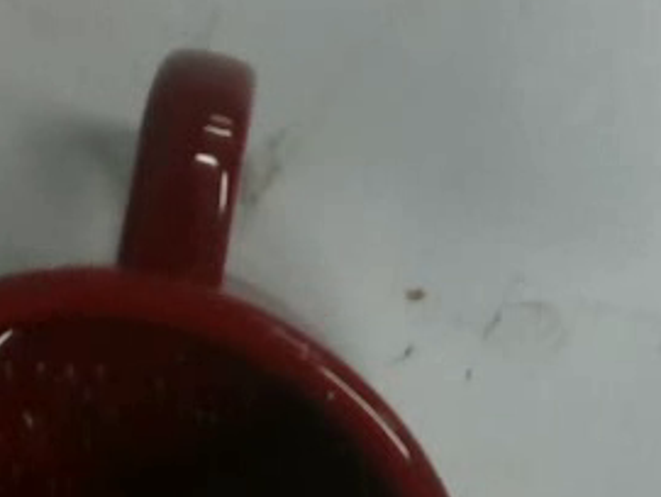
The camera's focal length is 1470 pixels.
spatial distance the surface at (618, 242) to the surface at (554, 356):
2 cm
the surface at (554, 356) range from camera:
25 cm
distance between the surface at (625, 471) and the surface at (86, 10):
12 cm
